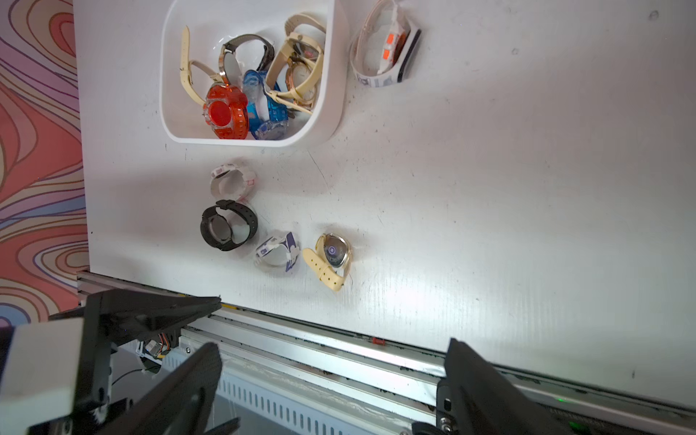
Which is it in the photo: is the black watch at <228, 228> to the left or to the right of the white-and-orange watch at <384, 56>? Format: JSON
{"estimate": "left"}
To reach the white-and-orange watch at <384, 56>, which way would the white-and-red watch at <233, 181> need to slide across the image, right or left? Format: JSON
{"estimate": "right"}
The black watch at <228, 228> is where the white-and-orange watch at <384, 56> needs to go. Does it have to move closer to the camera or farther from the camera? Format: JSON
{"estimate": "farther"}
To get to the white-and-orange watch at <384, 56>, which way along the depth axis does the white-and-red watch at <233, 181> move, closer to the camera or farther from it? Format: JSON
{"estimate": "closer"}
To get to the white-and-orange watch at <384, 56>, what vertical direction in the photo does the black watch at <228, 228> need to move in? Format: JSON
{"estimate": "up"}
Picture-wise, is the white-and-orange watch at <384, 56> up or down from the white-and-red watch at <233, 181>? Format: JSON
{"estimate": "up"}
